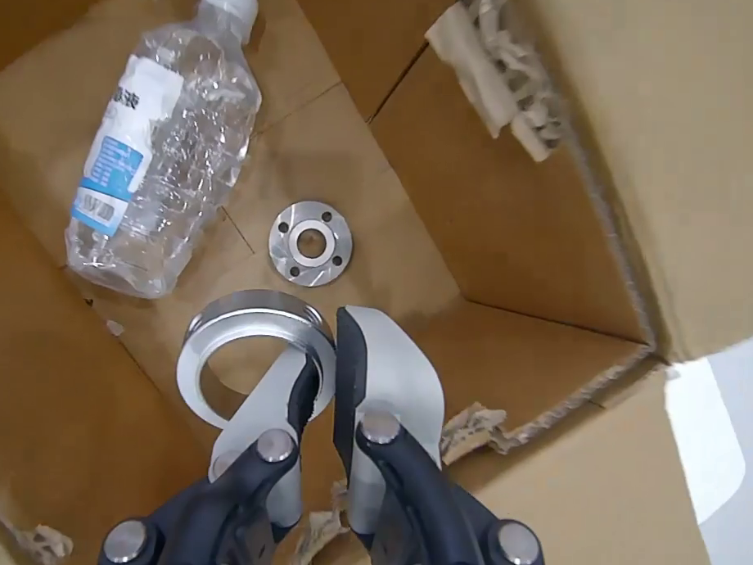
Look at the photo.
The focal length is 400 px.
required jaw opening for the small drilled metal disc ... 6 cm
